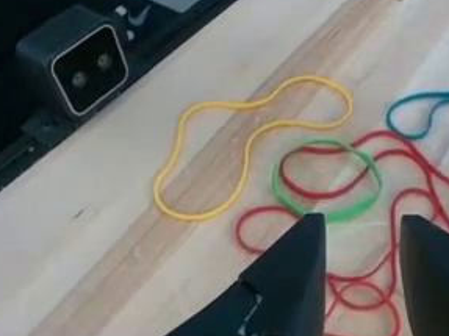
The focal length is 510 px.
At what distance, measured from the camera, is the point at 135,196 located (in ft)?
0.95

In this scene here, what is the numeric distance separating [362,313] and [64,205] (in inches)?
6.50

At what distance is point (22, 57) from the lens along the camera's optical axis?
281mm

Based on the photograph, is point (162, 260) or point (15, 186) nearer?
point (162, 260)

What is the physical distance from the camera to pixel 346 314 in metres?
0.25

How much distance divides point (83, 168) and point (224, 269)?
10.0cm

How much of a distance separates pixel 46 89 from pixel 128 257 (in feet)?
0.33

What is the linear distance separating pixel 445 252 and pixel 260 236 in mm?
194

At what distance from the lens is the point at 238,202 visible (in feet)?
0.94

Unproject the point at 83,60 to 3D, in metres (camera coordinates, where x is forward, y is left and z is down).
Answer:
(0.290, 0.073, -0.058)

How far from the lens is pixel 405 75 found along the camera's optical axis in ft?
1.09

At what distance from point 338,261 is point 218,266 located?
0.203ft

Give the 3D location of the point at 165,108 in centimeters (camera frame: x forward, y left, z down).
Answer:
(32.4, 3.4, -3.6)

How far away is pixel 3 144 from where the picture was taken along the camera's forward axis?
314mm

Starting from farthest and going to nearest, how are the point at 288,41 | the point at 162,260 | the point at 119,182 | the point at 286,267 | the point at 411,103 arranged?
the point at 288,41, the point at 411,103, the point at 119,182, the point at 162,260, the point at 286,267

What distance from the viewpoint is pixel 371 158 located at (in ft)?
0.97

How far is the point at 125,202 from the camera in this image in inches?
11.38

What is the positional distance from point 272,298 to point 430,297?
0.102 feet

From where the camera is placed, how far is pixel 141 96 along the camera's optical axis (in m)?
0.33

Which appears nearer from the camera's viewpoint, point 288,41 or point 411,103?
point 411,103

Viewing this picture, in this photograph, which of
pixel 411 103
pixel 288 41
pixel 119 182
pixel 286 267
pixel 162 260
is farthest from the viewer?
pixel 288 41

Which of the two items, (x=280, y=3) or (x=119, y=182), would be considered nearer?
(x=119, y=182)

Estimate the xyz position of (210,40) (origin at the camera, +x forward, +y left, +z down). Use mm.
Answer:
(355, 8, -88)
